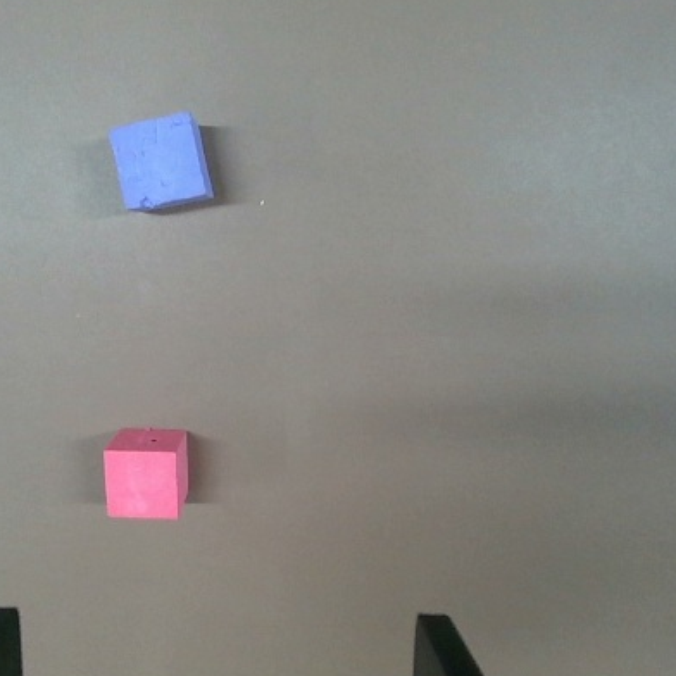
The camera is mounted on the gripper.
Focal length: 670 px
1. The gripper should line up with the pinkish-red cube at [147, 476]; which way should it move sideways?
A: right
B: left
B: left
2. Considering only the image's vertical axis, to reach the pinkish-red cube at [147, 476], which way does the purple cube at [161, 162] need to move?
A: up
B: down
B: down
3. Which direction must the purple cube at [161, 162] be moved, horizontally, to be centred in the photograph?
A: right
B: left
A: right
